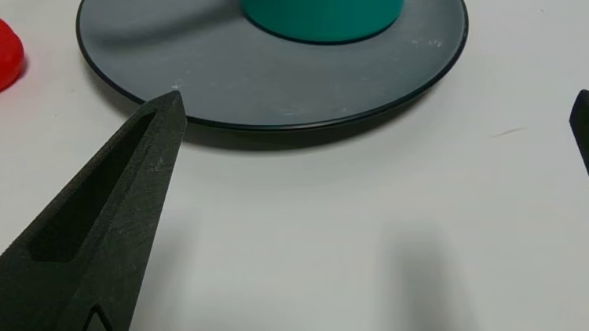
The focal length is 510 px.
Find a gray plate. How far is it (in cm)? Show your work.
Location: (169, 38)
Endpoints: (81, 51), (466, 39)
Apparent size = √((466 − 81)² + (51 − 39)²) = 385 px
Physical size ≈ 20.2 cm
Depth = focal length × physical size / apparent size = 510 × 20.2 / 385 = 26.8 cm
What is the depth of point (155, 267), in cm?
19.8
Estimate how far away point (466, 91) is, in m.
0.286
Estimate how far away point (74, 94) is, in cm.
27.1
